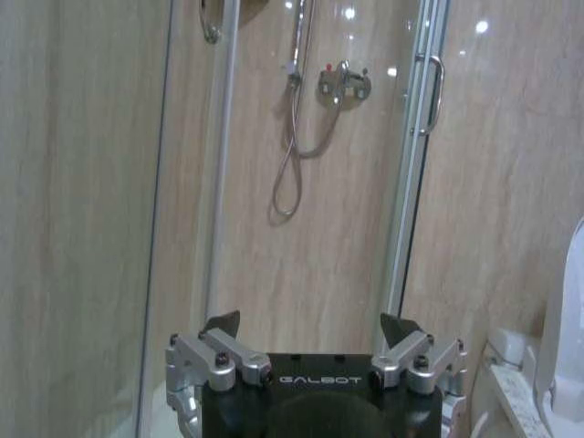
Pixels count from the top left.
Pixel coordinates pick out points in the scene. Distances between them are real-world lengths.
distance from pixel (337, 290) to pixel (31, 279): 93 cm
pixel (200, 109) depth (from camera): 119 cm
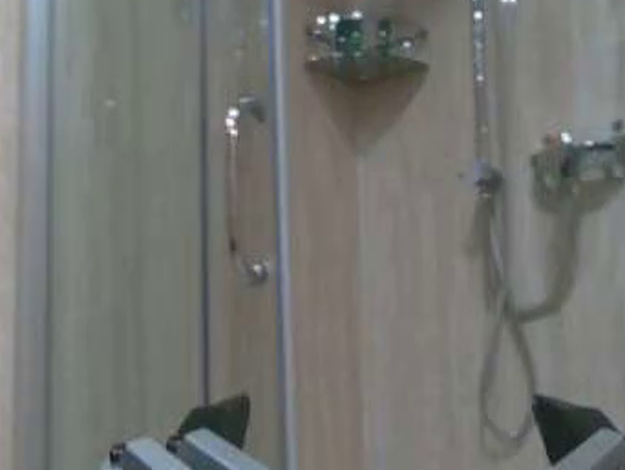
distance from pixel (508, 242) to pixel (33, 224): 90 cm
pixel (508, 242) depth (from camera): 126 cm
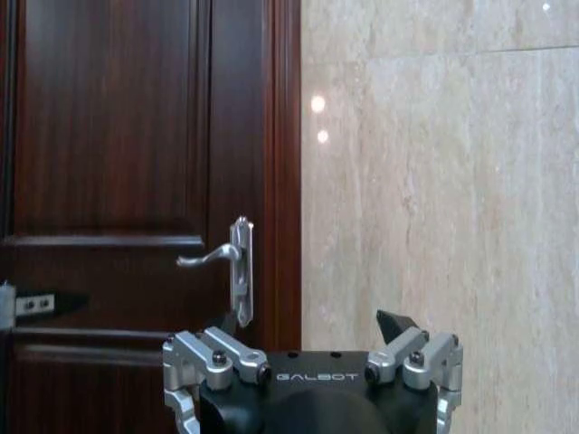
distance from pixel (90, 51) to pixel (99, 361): 46 cm
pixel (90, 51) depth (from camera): 59 cm
